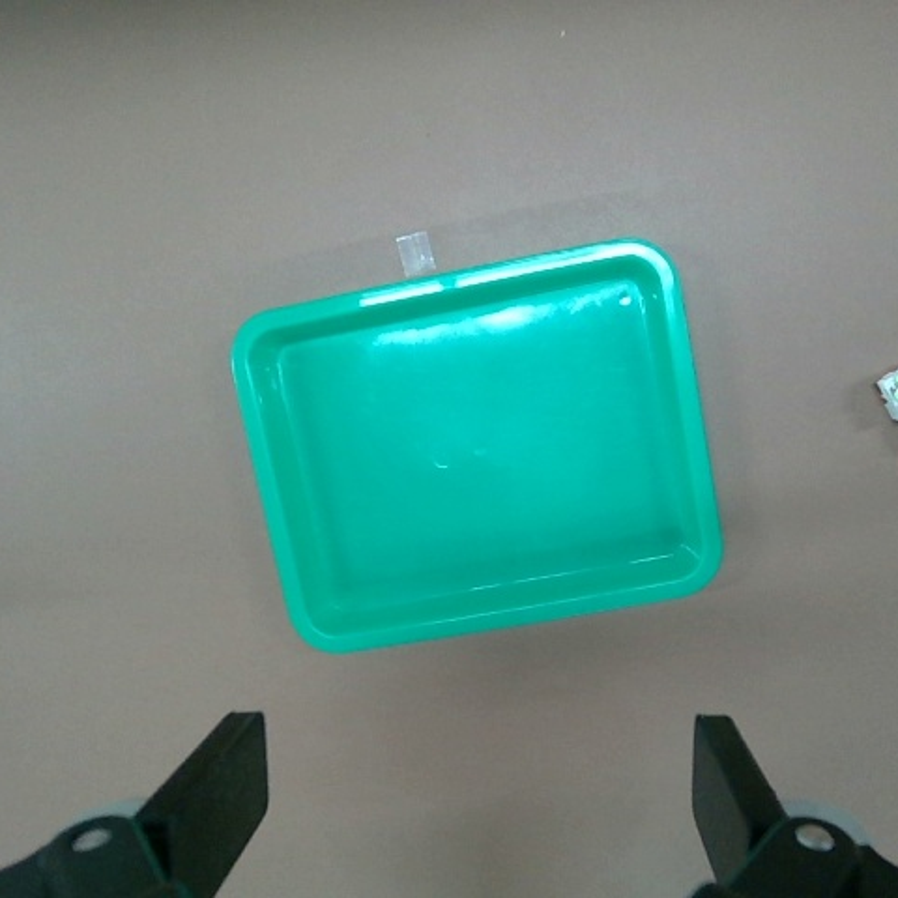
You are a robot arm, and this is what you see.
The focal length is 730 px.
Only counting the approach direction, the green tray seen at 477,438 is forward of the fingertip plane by 40.2 cm.
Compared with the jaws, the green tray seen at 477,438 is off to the left.
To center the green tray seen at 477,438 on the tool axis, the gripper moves 2.9 cm to the left and 4.1 cm up.
